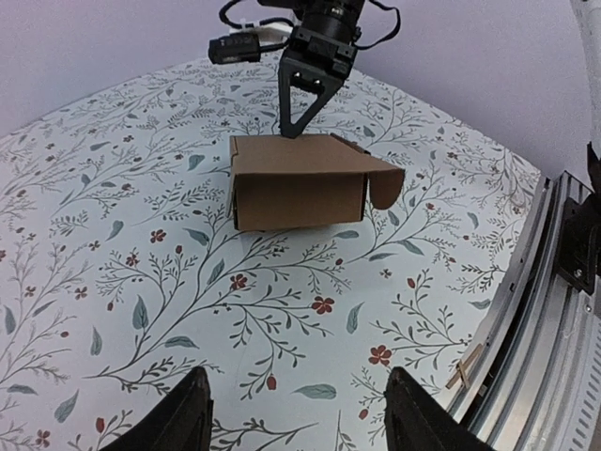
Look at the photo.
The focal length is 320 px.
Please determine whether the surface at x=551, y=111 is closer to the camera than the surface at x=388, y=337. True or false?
False.
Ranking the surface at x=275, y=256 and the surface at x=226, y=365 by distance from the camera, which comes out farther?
The surface at x=275, y=256.
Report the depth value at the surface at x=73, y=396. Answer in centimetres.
18 cm.
